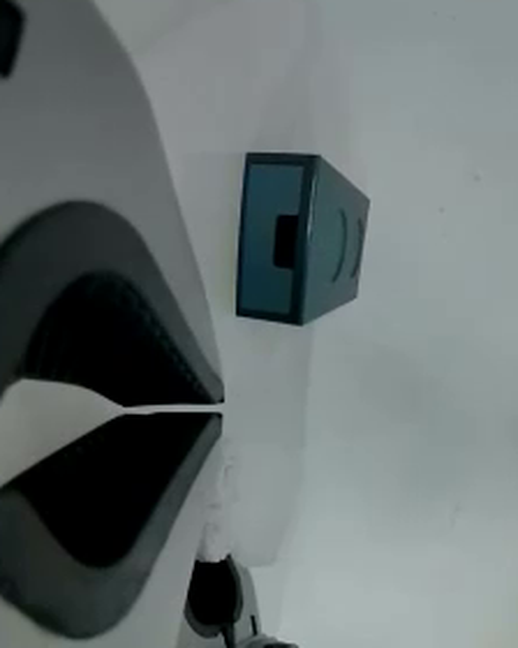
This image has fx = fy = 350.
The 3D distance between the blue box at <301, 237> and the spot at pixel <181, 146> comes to 121 mm.
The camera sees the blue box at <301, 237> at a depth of 317 mm.
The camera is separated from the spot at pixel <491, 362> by 455 mm.
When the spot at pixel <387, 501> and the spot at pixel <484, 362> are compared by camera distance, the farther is the spot at pixel <387, 501>.
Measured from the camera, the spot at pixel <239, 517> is 415 mm away.
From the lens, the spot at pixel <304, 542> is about 687 mm away.
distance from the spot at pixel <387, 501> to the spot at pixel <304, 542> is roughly 240 mm
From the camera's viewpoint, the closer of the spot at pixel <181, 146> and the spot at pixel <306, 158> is the spot at pixel <181, 146>.
